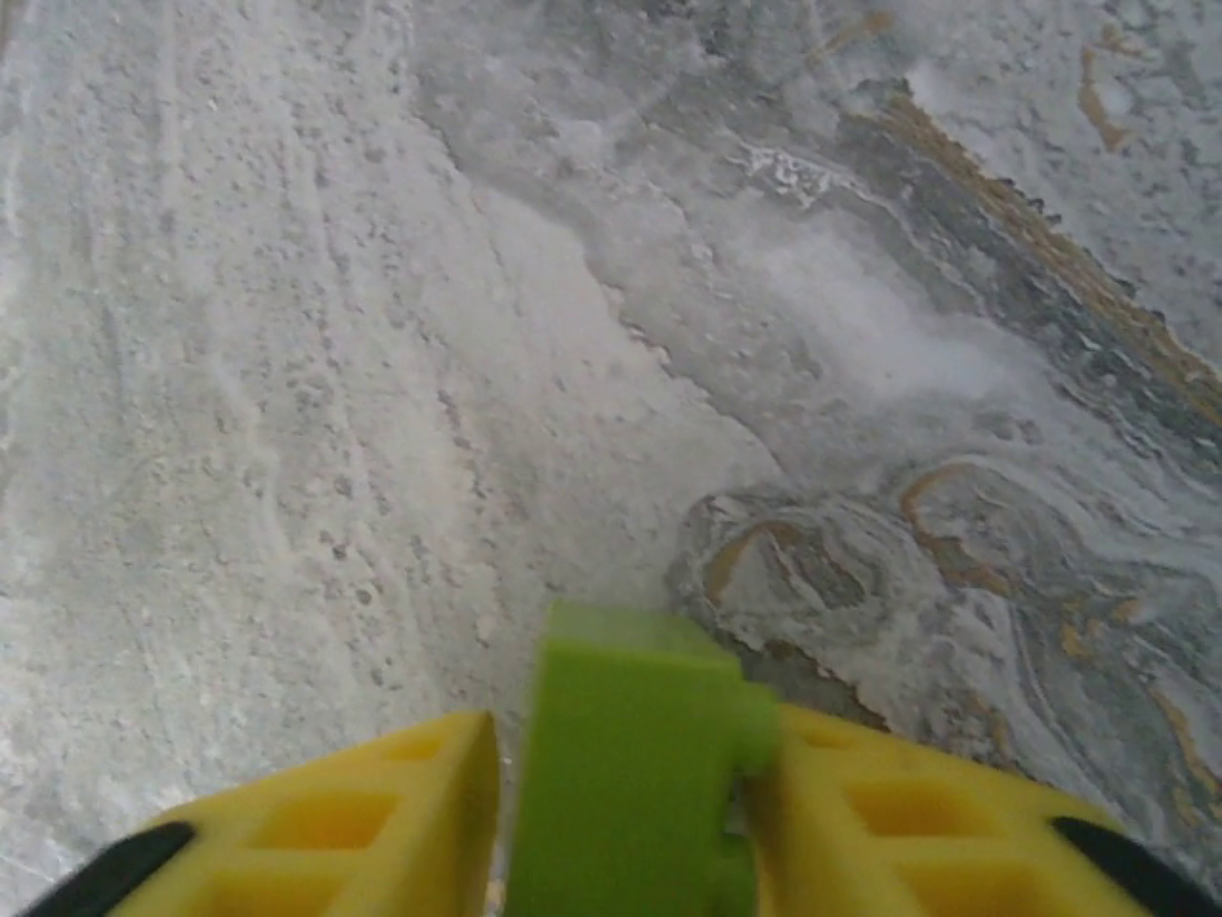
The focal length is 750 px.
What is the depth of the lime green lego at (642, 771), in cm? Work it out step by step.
Real size ≈ 2.2 cm
Opposite edges: (522, 756), (739, 783)
Size in the image = √((739 - 522)² + (783 - 756)²) = 219 px
Depth = focal length · real size / size in the image = 750 · 2.2 / 219 = 7.5 cm
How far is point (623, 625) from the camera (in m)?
0.09
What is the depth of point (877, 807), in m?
0.07
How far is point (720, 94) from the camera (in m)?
0.11
